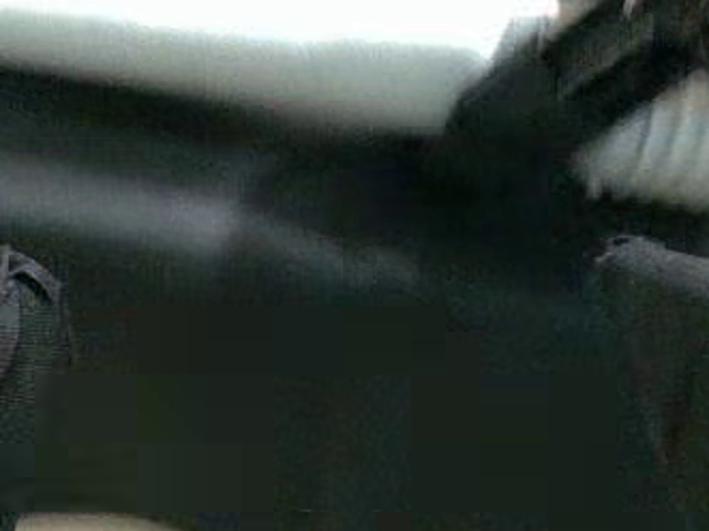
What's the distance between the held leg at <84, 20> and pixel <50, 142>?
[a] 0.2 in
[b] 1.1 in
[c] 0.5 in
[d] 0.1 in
b
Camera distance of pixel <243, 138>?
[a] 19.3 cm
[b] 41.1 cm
a
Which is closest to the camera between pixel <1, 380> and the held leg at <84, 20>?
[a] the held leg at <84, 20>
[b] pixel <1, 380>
b
